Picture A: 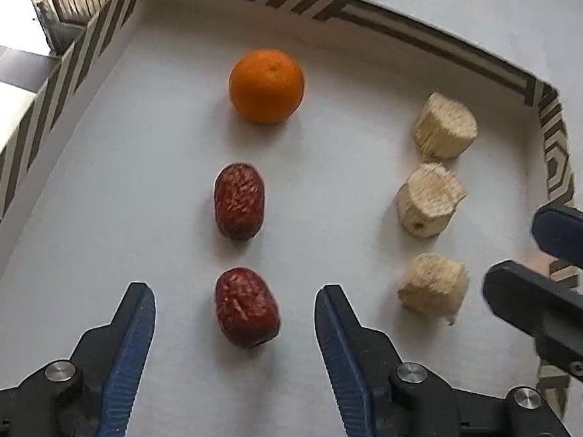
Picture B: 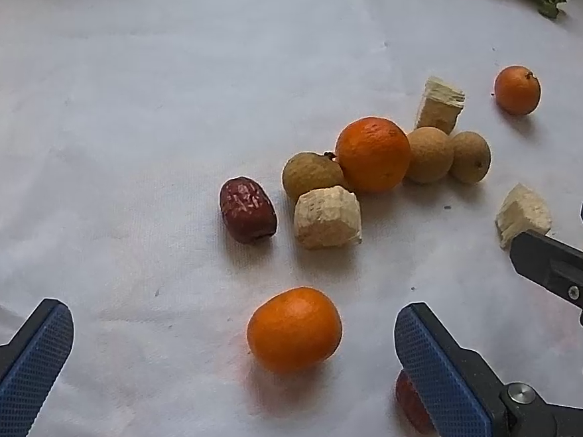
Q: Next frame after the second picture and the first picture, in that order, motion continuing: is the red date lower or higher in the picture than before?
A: lower
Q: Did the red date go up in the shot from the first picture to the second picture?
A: yes
